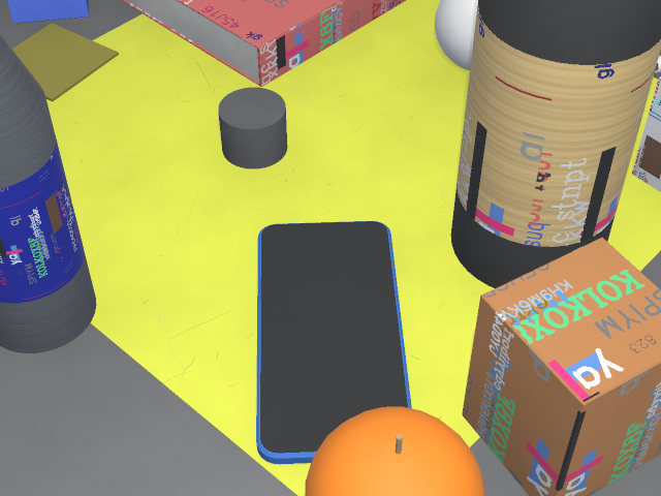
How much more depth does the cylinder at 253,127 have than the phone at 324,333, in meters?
0.081 metres
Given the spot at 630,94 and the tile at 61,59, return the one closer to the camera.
the spot at 630,94
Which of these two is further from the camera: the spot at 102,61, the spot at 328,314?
the spot at 102,61
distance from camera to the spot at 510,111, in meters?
0.485 metres
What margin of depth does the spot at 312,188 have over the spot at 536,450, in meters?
0.172 metres
